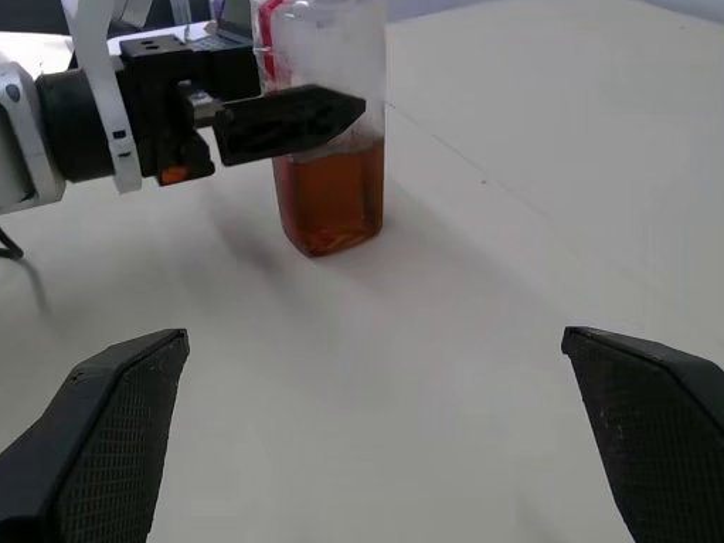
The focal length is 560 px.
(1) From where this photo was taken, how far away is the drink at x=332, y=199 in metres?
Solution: 0.295m, roughly.
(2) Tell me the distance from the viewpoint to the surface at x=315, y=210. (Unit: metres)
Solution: Looks like 0.295m.
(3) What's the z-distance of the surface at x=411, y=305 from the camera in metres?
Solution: Around 0.287m.
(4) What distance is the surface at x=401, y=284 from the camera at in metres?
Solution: It's roughly 0.300m from the lens.
